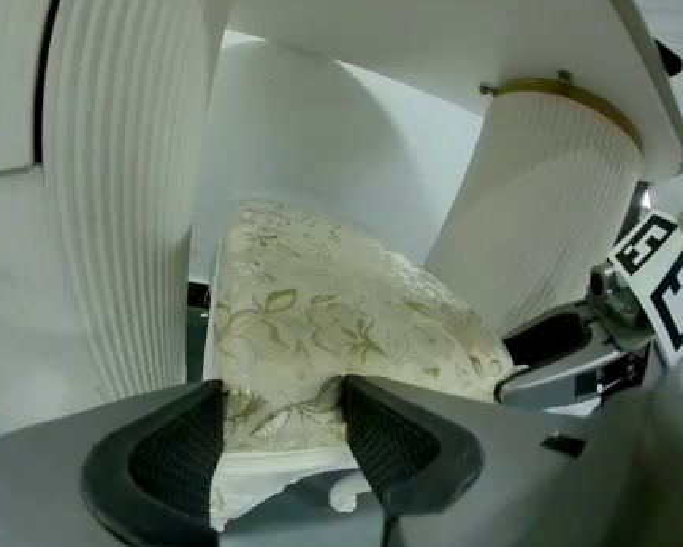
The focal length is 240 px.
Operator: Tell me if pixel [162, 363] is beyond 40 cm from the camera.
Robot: no
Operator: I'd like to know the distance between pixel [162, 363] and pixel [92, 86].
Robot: 32.7 cm
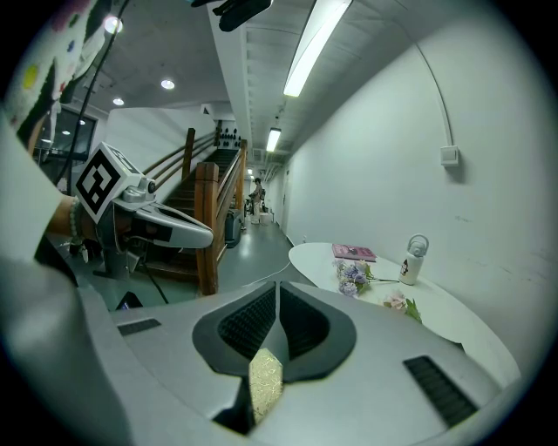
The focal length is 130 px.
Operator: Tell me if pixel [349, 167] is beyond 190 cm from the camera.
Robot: no
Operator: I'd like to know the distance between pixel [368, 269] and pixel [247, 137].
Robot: 328.5 cm
